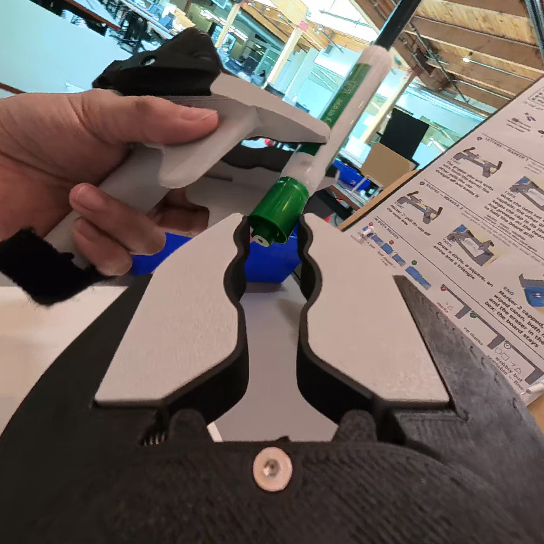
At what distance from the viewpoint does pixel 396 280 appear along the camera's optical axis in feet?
0.306

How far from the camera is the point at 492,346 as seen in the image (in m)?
0.369

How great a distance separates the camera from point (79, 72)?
0.866m

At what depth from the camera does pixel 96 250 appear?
6.17 inches

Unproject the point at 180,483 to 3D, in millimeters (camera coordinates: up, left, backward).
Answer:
(-30, 13, -52)

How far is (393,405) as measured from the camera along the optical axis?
2.59 inches

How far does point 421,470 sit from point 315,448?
16mm

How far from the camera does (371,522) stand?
49 mm

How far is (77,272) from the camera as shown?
0.161 meters

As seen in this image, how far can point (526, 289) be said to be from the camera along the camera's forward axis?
37.7 centimetres

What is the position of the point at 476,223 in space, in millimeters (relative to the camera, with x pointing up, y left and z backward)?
(67, -263, -425)

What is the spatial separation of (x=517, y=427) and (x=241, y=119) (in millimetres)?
129

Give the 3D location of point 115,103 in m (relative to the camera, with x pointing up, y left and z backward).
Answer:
(0.075, 0.069, -0.139)

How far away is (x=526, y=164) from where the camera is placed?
43.1 centimetres
